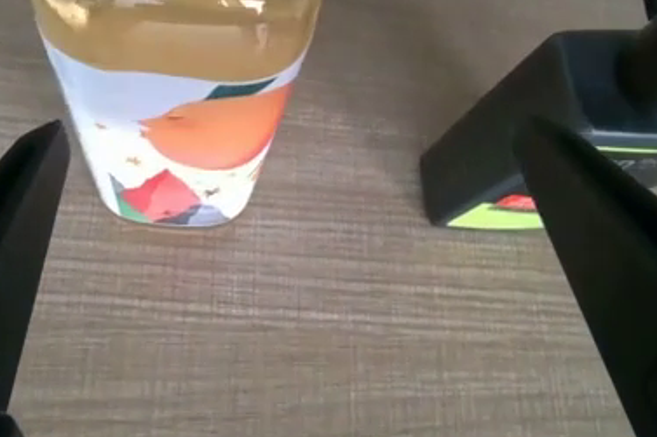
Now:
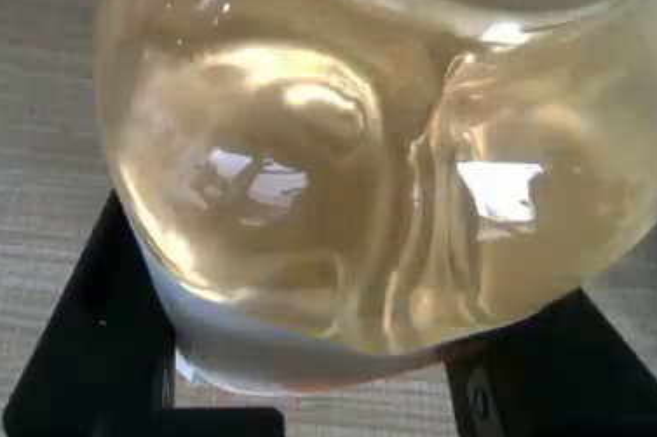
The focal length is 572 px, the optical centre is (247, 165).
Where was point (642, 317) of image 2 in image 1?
[396, 172]
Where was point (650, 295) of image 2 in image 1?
[405, 156]
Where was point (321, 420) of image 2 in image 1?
[138, 241]
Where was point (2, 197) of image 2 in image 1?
out of view
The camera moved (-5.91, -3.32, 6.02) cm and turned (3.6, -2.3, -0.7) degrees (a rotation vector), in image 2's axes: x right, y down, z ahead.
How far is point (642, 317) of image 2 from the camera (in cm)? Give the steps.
In image 1: (396, 172)
Lens distortion: small
Without the rotation = (396, 172) rotated by (-3.6, 2.3, 0.7) degrees = (421, 210)
Parallax in x = 421 - 642 = -221 px
Pixels from centre = 421 - 247 = 174 px
Depth = (focal length * move right - pixels from centre * move ahead) / parallax = (572 * (-5.91) - 174 * 6.02) / (-221) = (-3380.52 - 1047.48) / (-221) = -4428 / (-221) = 20.0 cm
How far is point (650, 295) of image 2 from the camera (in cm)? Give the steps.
In image 1: (405, 156)
Lens distortion: small
Without the rotation = (405, 156) rotated by (-3.6, 2.3, 0.7) degrees = (430, 194)
Parallax in x = 430 - 650 = -220 px
Pixels from centre = 430 - 247 = 183 px
Depth = (focal length * move right - pixels from centre * move ahead) / parallax = (572 * (-5.91) - 183 * 6.02) / (-220) = (-3380.52 - 1101.66) / (-220) = -4482.18 / (-220) = 20.4 cm
